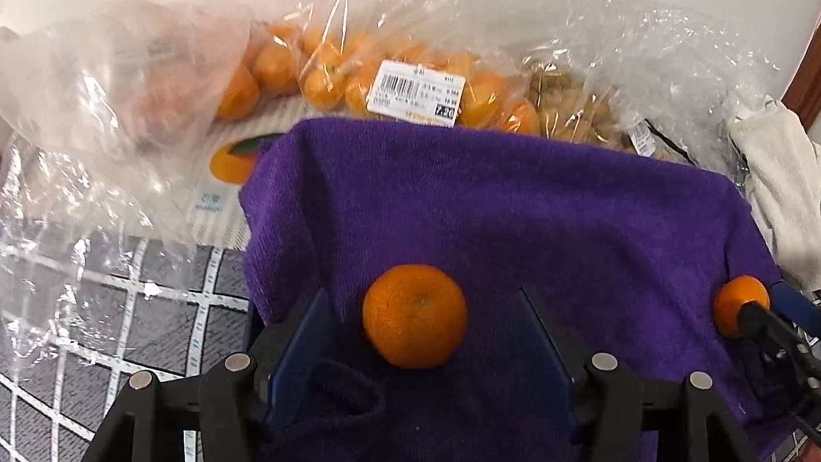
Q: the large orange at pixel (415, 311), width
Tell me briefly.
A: Best guess: 3.8 centimetres.
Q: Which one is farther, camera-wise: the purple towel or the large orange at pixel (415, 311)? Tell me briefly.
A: the purple towel
